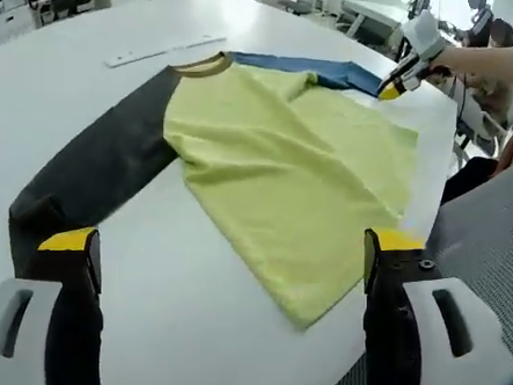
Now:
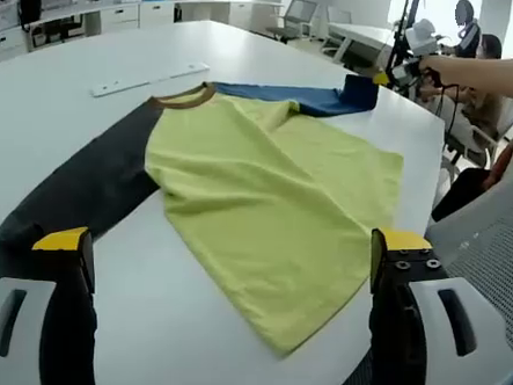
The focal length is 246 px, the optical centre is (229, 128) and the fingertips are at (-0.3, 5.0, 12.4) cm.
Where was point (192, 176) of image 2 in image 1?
[212, 143]
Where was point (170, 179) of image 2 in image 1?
[190, 146]
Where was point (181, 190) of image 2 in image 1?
[201, 157]
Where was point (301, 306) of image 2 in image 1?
[322, 278]
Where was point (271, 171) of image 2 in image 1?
[291, 140]
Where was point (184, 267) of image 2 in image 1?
[204, 234]
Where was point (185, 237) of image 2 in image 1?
[206, 205]
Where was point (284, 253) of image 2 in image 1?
[305, 224]
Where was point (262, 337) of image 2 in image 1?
[282, 309]
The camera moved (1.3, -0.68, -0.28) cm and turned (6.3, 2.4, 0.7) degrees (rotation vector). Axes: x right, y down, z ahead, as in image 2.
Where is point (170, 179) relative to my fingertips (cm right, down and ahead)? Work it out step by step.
Match in image 1: (190, 146)
Lens distortion: small
Corrected for the turn = (190, 146) rotated by (-6.3, -2.4, -0.7) degrees = (179, 174)
Parallax in x = 179 - 170 = 9 px, too small to triangulate
Depth by eye: about 28.0 cm
Right of the camera: about -6.9 cm
Down from the camera: about 6.0 cm
From the fingertips = (right, down, depth) - fingertips = (-6.9, 6.0, 28.0) - (-0.3, 5.0, 12.4) = (-6.6, 1.0, 15.6) cm
Between the fingers? no
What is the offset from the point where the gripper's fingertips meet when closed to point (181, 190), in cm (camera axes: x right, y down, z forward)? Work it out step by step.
Match in image 1: (201, 157)
Lens distortion: small
Corrected for the turn = (201, 157) rotated by (-6.3, -2.4, -0.7) degrees = (190, 186)
Parallax in x = 190 - 181 = 9 px, too small to triangulate
Depth by eye: about 26.7 cm
Right of the camera: about -5.4 cm
Down from the camera: about 7.0 cm
From the fingertips = (right, down, depth) - fingertips = (-5.4, 7.0, 26.7) - (-0.3, 5.0, 12.4) = (-5.1, 2.0, 14.3) cm
Between the fingers? no
